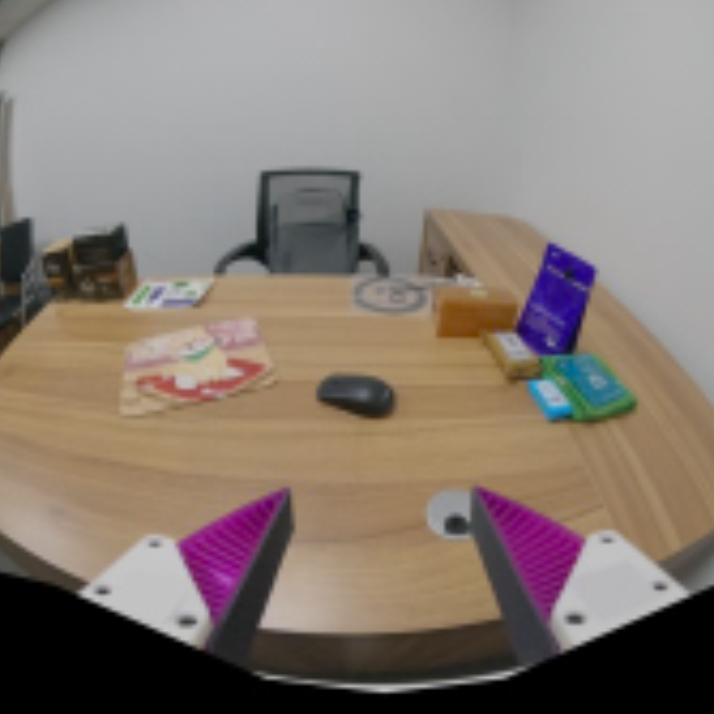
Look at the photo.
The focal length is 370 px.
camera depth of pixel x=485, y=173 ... 1.70 m
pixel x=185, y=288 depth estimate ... 0.80 m
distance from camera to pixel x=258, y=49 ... 1.29 m
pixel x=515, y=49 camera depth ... 1.26 m
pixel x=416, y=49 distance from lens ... 1.32 m
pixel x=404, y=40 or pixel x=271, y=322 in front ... pixel x=271, y=322
